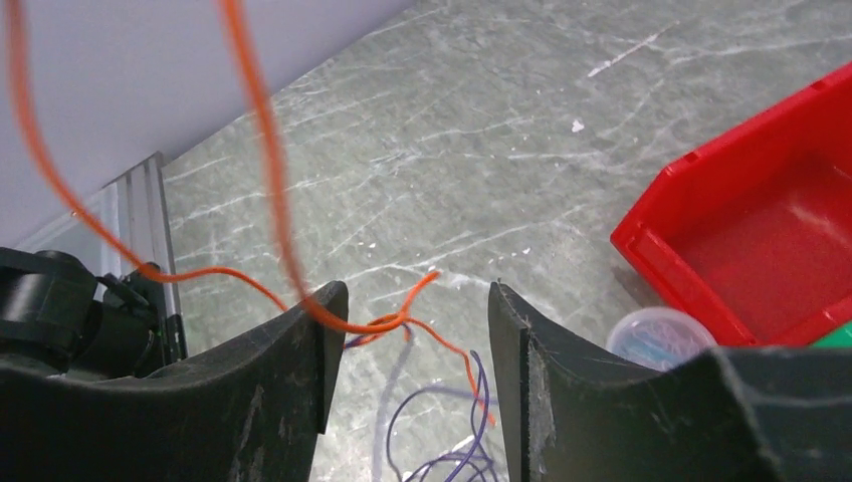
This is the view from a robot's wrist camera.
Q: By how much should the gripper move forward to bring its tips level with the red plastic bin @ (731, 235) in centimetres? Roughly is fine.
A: The red plastic bin @ (731, 235): 12cm.
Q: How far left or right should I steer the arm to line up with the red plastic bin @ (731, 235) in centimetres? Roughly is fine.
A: 22cm right.
